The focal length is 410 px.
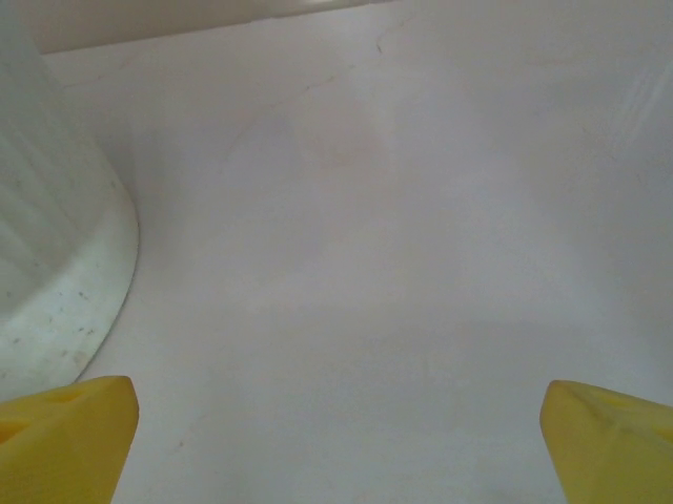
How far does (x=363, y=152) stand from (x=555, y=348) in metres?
0.143

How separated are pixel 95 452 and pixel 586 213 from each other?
0.674 ft

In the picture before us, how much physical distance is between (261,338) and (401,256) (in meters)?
0.072

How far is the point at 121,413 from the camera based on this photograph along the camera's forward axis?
0.088 meters

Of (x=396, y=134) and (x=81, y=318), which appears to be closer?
(x=81, y=318)

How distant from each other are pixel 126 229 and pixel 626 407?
0.205m

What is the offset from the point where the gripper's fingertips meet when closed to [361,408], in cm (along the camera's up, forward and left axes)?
(-2.4, 5.7, -0.8)

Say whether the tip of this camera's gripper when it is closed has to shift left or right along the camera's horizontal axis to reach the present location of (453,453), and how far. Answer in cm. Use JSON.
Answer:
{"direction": "right", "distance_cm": 3.9}

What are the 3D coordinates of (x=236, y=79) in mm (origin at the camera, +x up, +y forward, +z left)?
(128, 305, 73)

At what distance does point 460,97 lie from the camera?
0.260m

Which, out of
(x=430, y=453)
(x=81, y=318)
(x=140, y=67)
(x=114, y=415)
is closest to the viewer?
(x=114, y=415)

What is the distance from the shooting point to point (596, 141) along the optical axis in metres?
0.220

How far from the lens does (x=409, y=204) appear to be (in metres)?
0.210

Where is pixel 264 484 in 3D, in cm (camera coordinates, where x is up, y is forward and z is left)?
(-8.0, 14.0, 2.4)

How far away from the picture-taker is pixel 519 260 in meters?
0.179

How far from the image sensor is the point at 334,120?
26.1cm

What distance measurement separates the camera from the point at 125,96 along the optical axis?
0.315 metres

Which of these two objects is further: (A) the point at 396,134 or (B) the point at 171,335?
(A) the point at 396,134

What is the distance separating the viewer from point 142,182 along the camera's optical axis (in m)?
0.248

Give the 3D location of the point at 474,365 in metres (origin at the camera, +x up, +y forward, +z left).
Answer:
(-0.043, 0.155, -0.053)

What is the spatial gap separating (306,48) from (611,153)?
223 millimetres

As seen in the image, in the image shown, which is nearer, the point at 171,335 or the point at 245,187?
the point at 171,335

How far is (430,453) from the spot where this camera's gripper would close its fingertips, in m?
0.065

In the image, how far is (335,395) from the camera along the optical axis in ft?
0.511

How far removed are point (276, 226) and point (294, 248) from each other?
0.062ft

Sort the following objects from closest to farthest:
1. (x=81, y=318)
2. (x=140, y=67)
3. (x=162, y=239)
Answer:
1. (x=81, y=318)
2. (x=162, y=239)
3. (x=140, y=67)

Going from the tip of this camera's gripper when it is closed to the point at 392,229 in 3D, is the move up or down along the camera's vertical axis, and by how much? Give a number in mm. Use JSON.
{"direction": "up", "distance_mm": 45}
